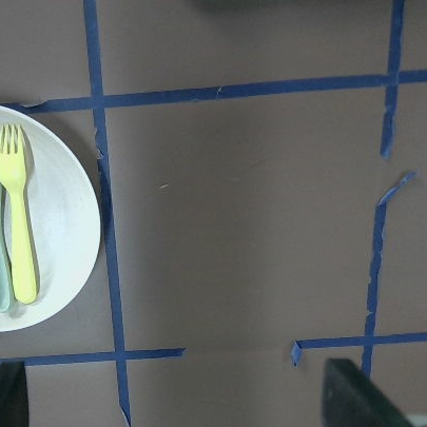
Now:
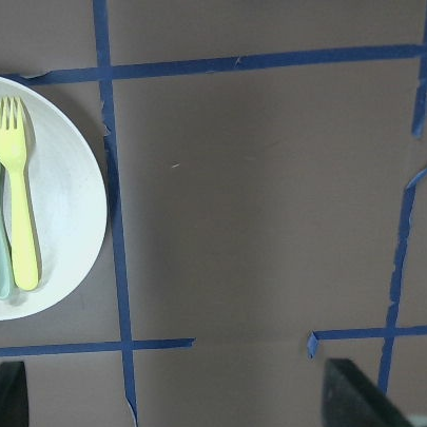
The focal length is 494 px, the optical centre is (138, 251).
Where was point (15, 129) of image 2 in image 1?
[15, 153]
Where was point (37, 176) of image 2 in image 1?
[36, 197]
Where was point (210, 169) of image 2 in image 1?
[196, 189]
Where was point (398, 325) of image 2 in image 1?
[375, 334]
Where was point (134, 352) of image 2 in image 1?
[127, 362]
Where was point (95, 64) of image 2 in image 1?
[89, 94]
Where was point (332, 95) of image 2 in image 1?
[307, 121]
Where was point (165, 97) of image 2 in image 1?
[153, 123]
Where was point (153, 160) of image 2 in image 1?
[143, 181]
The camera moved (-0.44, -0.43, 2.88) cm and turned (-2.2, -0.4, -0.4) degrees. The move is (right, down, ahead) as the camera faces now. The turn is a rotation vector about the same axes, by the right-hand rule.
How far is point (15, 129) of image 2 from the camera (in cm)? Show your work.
Same point in image 1: (15, 153)
Lens distortion: small
Corrected for the turn = (15, 153) rotated by (2.2, 0.4, 0.4) degrees = (18, 132)
Shift in x = 18 − 15 = 3 px, too small to triangulate
Depth by eye ≈ 36.9 cm
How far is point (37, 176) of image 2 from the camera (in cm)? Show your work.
Same point in image 1: (36, 197)
Lens distortion: small
Corrected for the turn = (36, 197) rotated by (2.2, 0.4, 0.4) degrees = (40, 177)
Shift in x = 40 − 37 = 3 px, too small to triangulate
Depth by eye ≈ 39.9 cm
